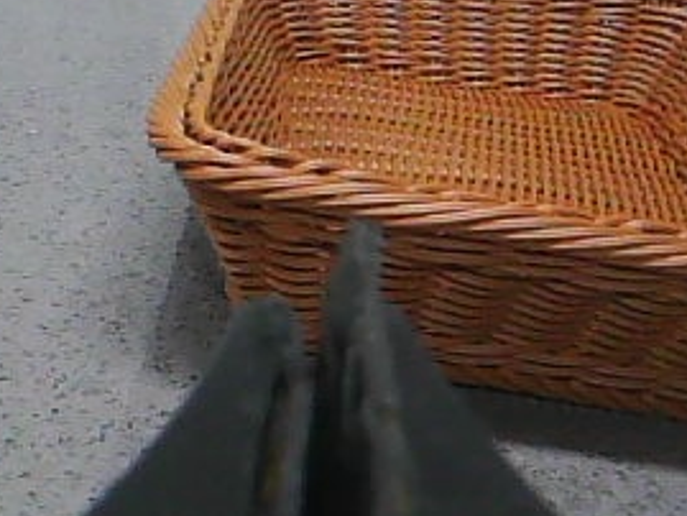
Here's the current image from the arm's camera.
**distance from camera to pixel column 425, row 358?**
10.7 centimeters.

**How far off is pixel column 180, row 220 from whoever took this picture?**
42.7 centimeters.

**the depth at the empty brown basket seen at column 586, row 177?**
50.5 centimeters.

